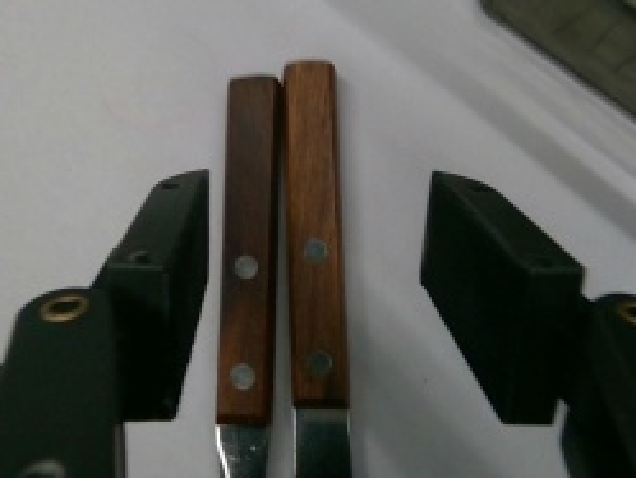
viewer distance to the wooden handle seen at (249, 244) (centimetres) = 14.3
grip width for the wooden handle seen at (249, 244) (centimetres) = 1.3
the wooden handle seen at (249, 244) longest dimension (centimetres) = 9.2
